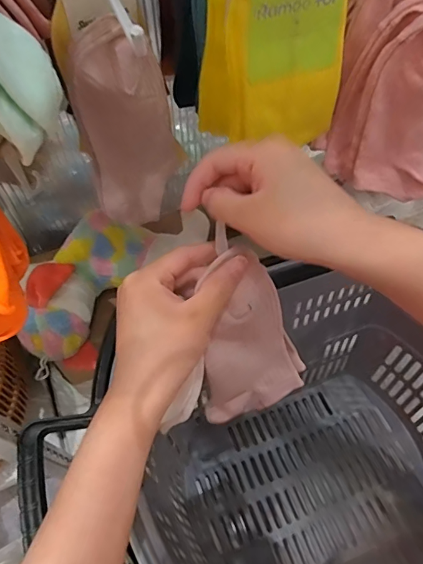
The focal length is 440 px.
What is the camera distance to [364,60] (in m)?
0.325

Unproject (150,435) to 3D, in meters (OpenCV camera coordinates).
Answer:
(-0.037, 0.091, 0.262)

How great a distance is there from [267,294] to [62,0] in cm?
23.8

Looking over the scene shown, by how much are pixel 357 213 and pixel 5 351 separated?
0.480m

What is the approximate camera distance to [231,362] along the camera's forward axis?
35.8 centimetres

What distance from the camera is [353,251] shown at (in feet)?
0.780

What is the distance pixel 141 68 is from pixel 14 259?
16.7 cm

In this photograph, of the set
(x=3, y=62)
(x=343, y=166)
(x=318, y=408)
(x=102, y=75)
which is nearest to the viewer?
(x=3, y=62)

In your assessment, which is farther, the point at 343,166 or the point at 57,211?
the point at 57,211

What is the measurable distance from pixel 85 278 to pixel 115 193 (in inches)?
7.75

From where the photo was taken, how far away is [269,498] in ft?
2.249

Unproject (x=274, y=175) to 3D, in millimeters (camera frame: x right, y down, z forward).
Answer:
(36, -60, 247)

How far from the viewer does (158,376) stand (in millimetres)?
266

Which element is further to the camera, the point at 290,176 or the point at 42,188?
the point at 42,188

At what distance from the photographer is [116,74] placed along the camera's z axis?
1.008ft

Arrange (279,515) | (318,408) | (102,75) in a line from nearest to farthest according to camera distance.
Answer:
(102,75) < (279,515) < (318,408)

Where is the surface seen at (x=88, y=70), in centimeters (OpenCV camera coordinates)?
(-8.5, -14.6, 30.3)

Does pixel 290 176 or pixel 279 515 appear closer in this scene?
pixel 290 176

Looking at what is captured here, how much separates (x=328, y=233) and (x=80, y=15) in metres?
0.222

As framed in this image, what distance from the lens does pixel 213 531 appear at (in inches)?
25.80

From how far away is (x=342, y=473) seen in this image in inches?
27.22

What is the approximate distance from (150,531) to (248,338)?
19.6 cm

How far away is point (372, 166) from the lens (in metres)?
0.383
